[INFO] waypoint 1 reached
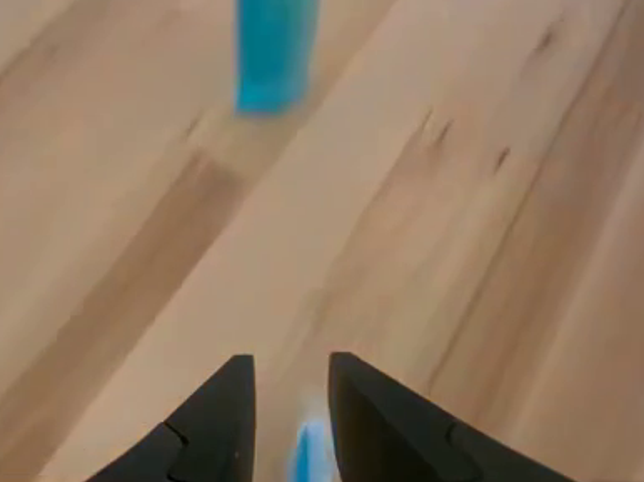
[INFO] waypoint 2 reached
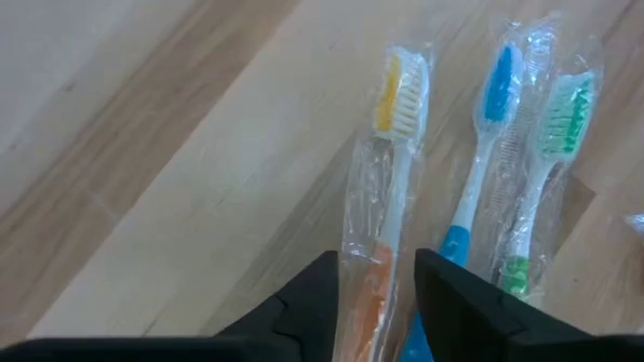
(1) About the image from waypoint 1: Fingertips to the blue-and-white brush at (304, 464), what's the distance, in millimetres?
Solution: 91 millimeters
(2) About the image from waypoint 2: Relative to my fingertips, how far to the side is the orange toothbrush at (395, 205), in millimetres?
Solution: Right 7 millimeters
